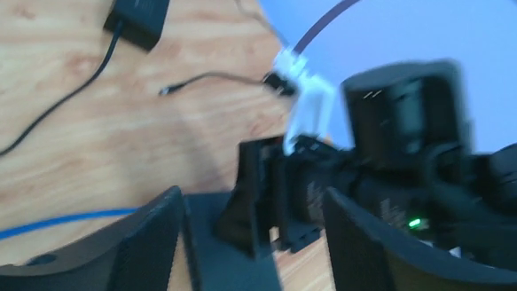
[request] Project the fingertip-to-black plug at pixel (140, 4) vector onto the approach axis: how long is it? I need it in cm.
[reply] approx. 30.5 cm
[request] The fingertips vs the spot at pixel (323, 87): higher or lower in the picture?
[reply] lower
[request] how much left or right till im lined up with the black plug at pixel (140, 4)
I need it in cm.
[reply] left 13.1 cm
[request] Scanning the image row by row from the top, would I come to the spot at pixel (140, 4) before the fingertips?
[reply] yes
